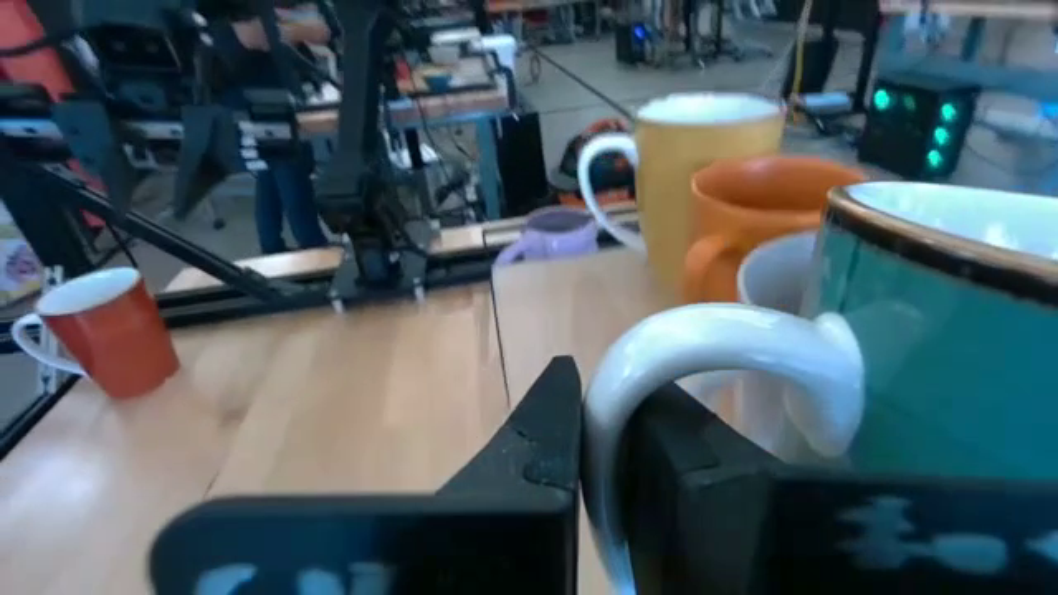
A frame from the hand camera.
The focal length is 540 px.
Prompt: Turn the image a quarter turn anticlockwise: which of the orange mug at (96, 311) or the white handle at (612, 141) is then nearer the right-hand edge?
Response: the orange mug

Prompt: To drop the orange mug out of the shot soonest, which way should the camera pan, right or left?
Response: right

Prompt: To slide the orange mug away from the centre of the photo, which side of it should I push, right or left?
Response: right

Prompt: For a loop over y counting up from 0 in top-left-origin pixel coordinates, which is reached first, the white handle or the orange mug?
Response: the white handle

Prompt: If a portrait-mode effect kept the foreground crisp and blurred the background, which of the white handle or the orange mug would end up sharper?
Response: the white handle

